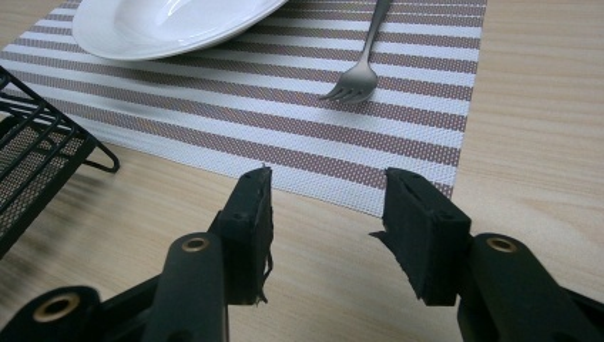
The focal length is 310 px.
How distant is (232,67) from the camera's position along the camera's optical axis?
0.758ft

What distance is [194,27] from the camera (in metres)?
0.261

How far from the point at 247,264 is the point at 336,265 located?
0.074 m

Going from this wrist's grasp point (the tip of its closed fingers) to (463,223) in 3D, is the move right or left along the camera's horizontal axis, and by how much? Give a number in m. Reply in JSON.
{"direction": "right", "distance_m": 0.027}

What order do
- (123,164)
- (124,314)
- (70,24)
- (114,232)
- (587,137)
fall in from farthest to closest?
(70,24)
(123,164)
(114,232)
(587,137)
(124,314)

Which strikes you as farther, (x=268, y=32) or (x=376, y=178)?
(x=268, y=32)

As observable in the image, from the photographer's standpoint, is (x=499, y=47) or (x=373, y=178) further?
(x=499, y=47)

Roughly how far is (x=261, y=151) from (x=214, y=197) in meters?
0.037

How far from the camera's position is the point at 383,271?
0.134m

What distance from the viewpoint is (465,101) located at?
172mm

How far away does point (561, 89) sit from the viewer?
0.541ft

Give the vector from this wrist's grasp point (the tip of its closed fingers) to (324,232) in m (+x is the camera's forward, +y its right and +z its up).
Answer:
(0.036, 0.002, -0.021)

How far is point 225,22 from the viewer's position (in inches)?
10.02

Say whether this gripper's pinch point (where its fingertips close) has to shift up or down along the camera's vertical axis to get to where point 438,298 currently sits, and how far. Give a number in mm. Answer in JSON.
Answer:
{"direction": "down", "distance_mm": 22}

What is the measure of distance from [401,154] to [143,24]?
0.253 metres

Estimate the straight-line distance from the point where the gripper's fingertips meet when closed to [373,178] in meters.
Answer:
0.054

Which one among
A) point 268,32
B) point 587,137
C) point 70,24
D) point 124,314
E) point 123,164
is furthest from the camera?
point 70,24

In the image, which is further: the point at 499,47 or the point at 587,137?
the point at 499,47

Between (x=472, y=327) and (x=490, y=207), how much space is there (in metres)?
0.092

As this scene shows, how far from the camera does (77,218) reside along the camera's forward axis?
0.182 m

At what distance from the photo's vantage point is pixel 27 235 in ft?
0.598

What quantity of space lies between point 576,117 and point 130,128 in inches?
10.46

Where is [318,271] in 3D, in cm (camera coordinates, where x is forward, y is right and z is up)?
(13.9, 0.8, -4.5)

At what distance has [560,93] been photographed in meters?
0.164

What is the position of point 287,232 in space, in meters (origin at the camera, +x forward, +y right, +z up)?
(0.152, -0.007, -0.030)

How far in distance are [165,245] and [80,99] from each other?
171 mm

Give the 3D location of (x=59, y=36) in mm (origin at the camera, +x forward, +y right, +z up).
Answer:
(320, -252, 141)
